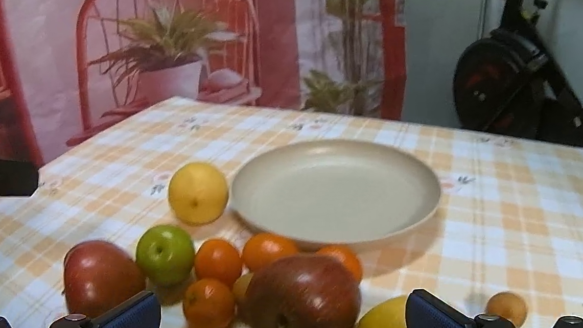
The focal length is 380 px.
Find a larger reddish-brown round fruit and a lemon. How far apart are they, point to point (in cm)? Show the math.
Larger reddish-brown round fruit: pixel (301, 302), depth ≈ 19.3 cm
Lemon: pixel (196, 193), depth ≈ 31.8 cm
Gap in the image plane ≈ 10.2 cm
Depth gap = 31.8 - 19.3 = 12.5 cm
Total distance = √(gap in the image plane² + depth gap²) = √(10.2² + 12.5²) = 16.1 cm
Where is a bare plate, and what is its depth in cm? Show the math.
Position in the image: (321, 191)
Edge pixels: (230, 197), (440, 188)
Size in pixels = √((440 - 230)² + (197 - 188)²) = 210 px
Actual size ≈ 19.2 cm
Distance = focal length × actual size / size in pixels = 380 × 19.2 / 210 = 34.7 cm
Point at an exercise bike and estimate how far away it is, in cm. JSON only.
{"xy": [511, 87], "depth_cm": 113.9}
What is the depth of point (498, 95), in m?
1.215
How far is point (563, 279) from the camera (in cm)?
24.0
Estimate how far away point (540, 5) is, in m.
0.928
